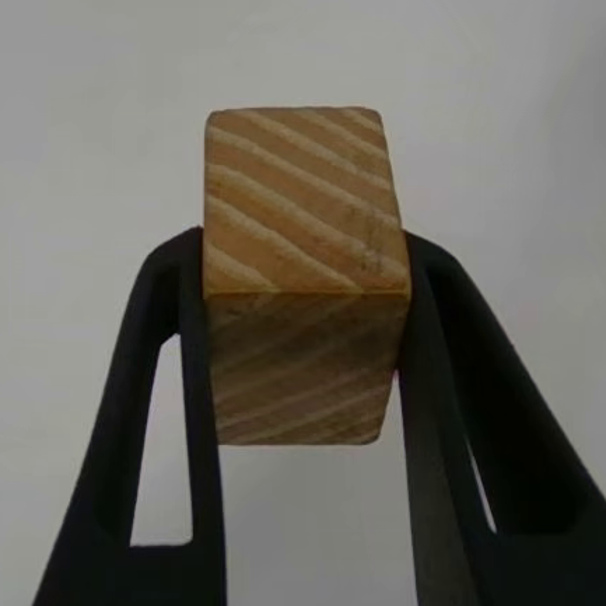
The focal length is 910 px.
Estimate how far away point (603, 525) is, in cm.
8.1
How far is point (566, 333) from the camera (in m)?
0.31
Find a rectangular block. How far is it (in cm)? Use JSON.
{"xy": [304, 241], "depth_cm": 11.8}
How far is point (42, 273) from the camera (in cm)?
30.4
